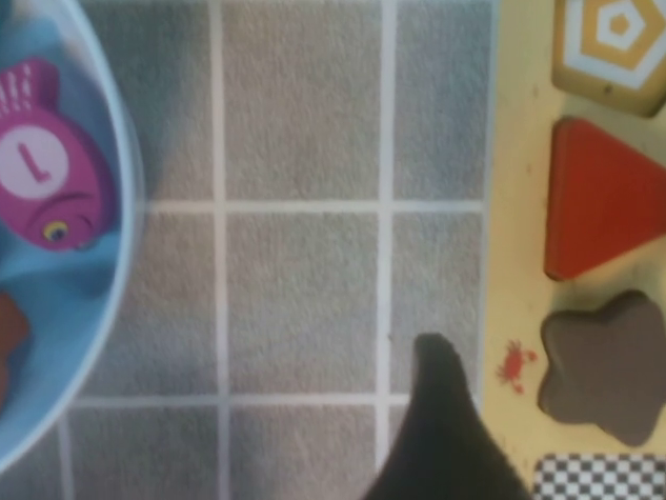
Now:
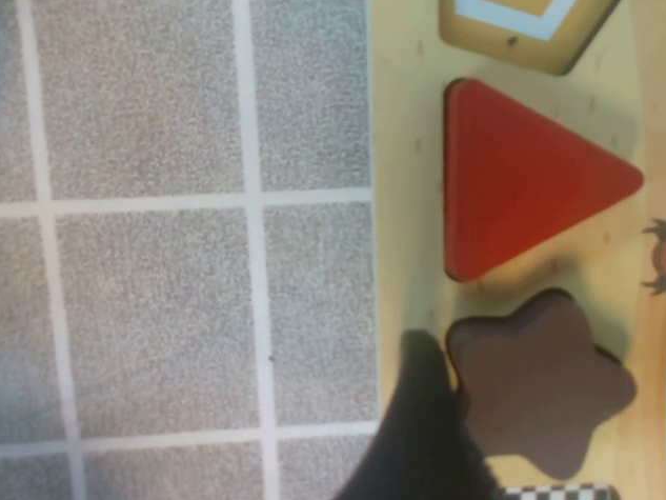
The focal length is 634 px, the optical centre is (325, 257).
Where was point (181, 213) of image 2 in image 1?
[325, 215]
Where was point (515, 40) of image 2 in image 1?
[610, 88]
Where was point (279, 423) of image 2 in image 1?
[391, 391]
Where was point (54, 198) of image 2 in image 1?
[226, 199]
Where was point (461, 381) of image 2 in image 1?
[552, 362]
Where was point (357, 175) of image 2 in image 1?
[471, 191]
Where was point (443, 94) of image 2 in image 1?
[552, 128]
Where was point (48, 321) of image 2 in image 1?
[214, 297]
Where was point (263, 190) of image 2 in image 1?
[394, 199]
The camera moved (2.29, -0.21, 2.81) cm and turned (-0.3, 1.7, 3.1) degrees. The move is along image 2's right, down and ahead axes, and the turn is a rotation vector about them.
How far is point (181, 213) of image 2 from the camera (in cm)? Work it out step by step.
Match in image 1: (325, 215)
Lens distortion: small
Corrected for the turn = (325, 215) rotated by (0.3, -1.7, -3.1) degrees = (304, 212)
Parallax in x = 304 - 181 = 123 px
Pixels from centre = 304 - 325 = -21 px
Depth = (focal length × move right - pixels from centre × move ahead) / parallax = (634 × 2.29 - (-21) × 2.81) / 123 = (1451.86 - (-59.01)) / 123 = 1510.87 / 123 = 12.3 cm
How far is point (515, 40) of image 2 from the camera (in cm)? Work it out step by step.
Match in image 1: (610, 88)
Lens distortion: small
Corrected for the turn = (610, 88) rotated by (0.3, -1.7, -3.1) degrees = (579, 72)
Parallax in x = 579 - 515 = 64 px
Pixels from centre = 579 - 325 = 254 px
Depth = (focal length × move right - pixels from centre × move ahead) / parallax = (634 × 2.29 - 254 × 2.81) / 64 = (1451.86 - 713.74) / 64 = 738.12 / 64 = 11.5 cm
